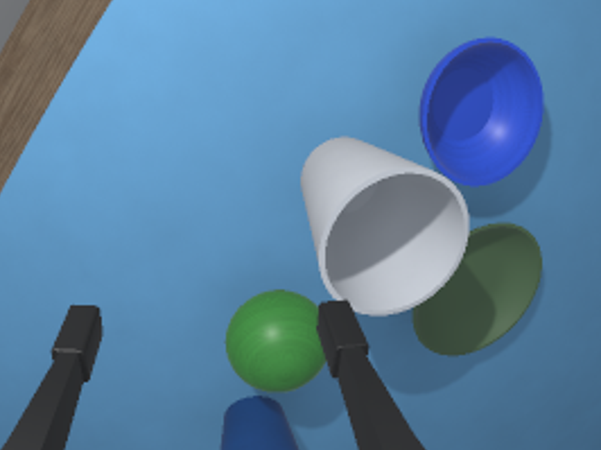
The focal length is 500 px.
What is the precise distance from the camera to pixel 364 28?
12.00 inches

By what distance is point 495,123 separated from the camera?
345mm

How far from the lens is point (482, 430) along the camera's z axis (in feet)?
1.66

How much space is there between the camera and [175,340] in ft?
1.23

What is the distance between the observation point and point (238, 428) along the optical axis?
0.38 metres

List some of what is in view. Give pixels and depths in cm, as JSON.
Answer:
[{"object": "ball", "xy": [276, 342], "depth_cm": 31.1}, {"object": "bowl", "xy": [482, 111], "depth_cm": 34.3}, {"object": "cup", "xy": [380, 225], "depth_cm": 32.8}]
